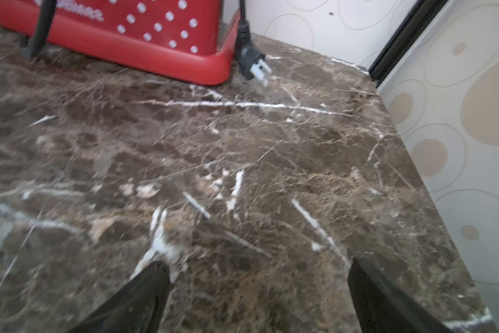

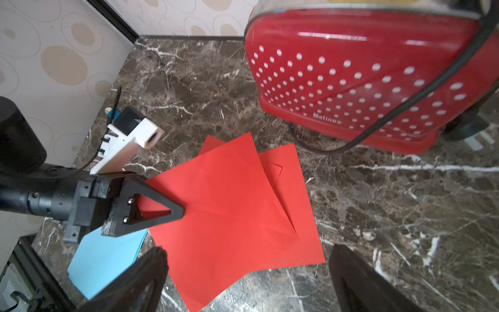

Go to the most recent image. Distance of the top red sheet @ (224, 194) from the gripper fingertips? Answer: 15.2 cm
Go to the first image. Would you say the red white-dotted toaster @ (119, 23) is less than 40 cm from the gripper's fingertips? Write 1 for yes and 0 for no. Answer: 1
